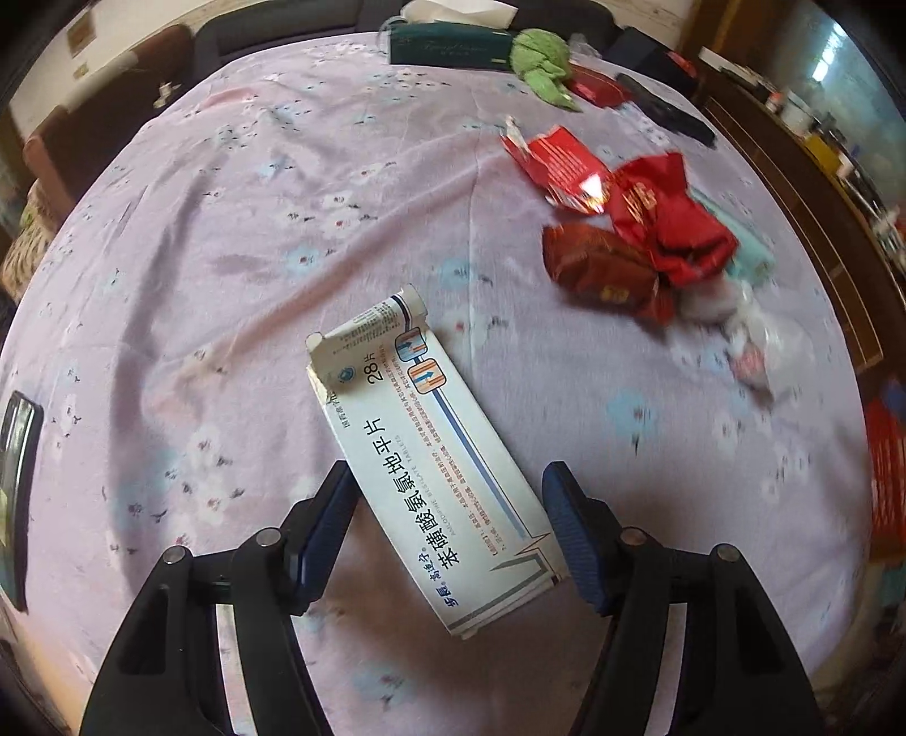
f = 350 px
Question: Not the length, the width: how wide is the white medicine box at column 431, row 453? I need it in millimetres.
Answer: Just about 55 millimetres.

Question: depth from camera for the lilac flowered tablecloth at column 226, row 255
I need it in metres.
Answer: The depth is 0.159 metres.

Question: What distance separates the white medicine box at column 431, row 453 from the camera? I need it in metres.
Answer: Around 0.127 metres.

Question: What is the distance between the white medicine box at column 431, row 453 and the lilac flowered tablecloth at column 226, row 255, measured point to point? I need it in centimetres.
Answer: I'd say 15.8 centimetres.

